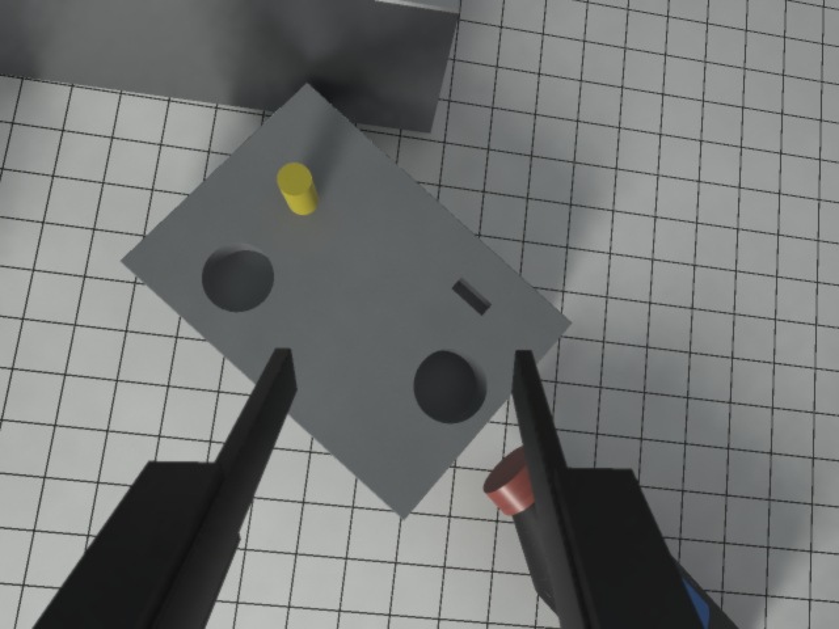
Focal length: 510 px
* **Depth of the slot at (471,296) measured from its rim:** 8 mm
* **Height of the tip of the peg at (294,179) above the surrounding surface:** 24 mm
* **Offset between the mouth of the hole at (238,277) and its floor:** 13 mm
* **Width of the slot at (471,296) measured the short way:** 7 mm
